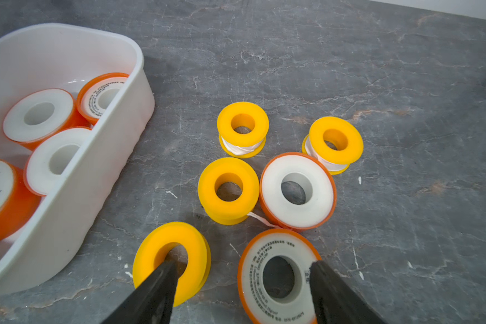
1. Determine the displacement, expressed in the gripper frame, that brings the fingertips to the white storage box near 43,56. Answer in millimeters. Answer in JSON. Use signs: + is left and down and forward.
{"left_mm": 240, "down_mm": -97, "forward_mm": 186}
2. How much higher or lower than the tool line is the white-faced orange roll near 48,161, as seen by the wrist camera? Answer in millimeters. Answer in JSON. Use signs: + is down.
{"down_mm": -12}
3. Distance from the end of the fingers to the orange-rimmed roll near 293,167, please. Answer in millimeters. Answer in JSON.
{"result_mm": 116}
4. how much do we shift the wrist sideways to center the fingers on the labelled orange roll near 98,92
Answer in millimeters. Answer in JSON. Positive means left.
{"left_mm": 173}
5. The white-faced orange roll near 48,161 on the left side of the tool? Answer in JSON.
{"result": true}
